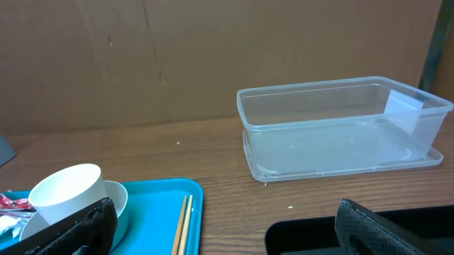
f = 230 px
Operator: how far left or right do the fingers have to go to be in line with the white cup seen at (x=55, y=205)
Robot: left by 18.2 centimeters
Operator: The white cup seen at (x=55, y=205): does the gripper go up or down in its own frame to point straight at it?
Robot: down
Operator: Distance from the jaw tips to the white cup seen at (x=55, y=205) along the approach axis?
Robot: 11.4 centimeters
